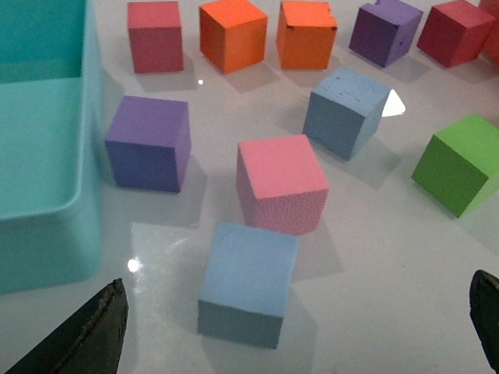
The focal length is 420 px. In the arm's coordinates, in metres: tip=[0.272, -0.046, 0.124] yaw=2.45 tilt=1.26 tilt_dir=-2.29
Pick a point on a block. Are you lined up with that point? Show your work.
Block: pixel (243, 301)
Spot straight below the gripper: below the picture
Error right in the picture ≈ 0.002 m
Error up in the picture ≈ 0.069 m
Picture right, in the arm's axes = (cos(yaw), sin(yaw)) = (cos(2.45), sin(2.45)) = (-0.770, 0.638)
Picture up, in the arm's axes = (-sin(yaw), cos(yaw)) = (-0.638, -0.770)
Move = error right × picture right + error up × picture up = 0.002 × (-0.770, 0.638) + 0.069 × (-0.638, -0.770) = (-0.046, -0.052) m
New position = tip + move = (0.272, -0.046) + (-0.046, -0.052) = (0.226, -0.098) m
Distance to move = √((-0.046)² + (-0.052)²) = 0.069 m
Lined up (within 0.02 m)? 0.069 ≥ 0.02, so no
